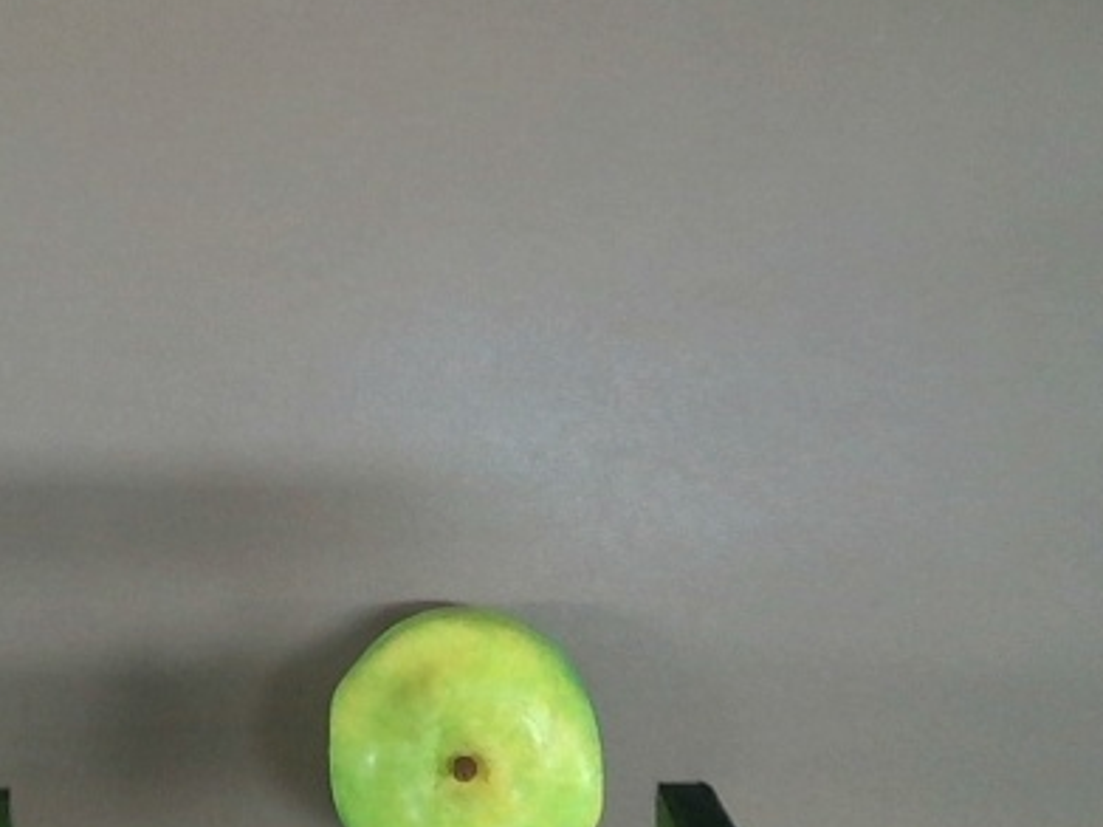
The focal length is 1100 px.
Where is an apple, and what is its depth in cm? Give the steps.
Pixel: (466, 738)
Endpoints: (331, 756), (602, 756)
Size in the image = 602 - 331 = 271 px
Physical size ~ 7.4 cm
Depth = focal length * physical size / size in the image = 1100 * 7.4 / 271 = 30.0 cm
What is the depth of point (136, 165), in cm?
36.5
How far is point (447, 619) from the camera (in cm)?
31.0
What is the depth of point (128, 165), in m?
0.364
